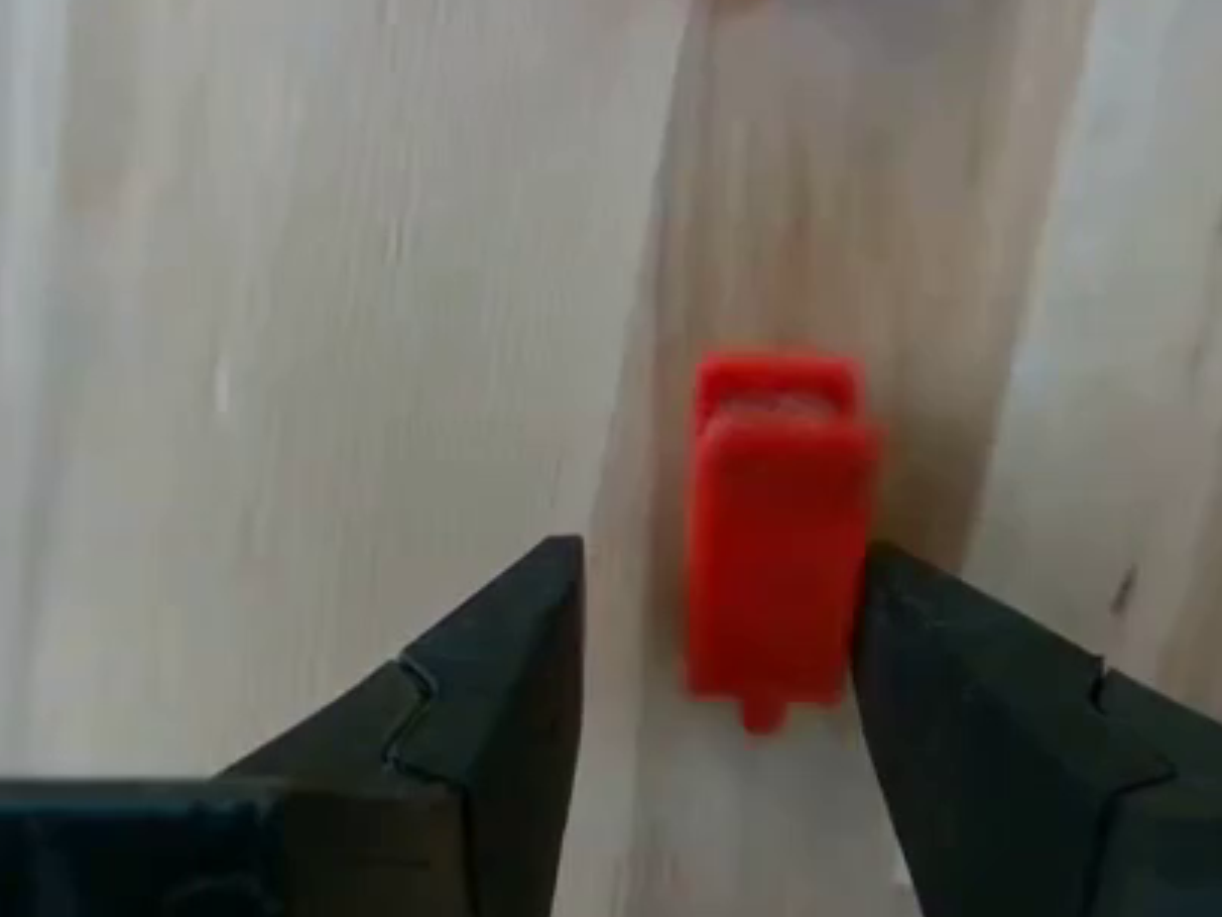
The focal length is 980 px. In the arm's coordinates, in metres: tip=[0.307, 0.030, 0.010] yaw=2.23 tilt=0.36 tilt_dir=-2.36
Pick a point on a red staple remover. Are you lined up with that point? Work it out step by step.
Red staple remover: pixel (787, 443)
Spot straight below the gripper: (720, 604)
Gap right in the picture ≈ 0.005 m
Gap up in the picture ≈ 0.018 m
Picture right, in the arm's axes = (cos(yaw), sin(yaw)) = (cos(2.23), sin(2.23)) = (-0.612, 0.790)
Picture up, in the arm's axes = (-sin(yaw), cos(yaw)) = (-0.790, -0.612)
Move = gap right × picture right + gap up × picture up = 0.005 × (-0.612, 0.790) + 0.018 × (-0.790, -0.612) = (-0.017, -0.007) m
New position = tip + move = (0.307, 0.030) + (-0.017, -0.007) = (0.290, 0.023) m
Length of the move = √((-0.017)² + (-0.007)²) = 0.018 m
Lined up (within 0.02 m)? 0.018 < 0.02, so yes
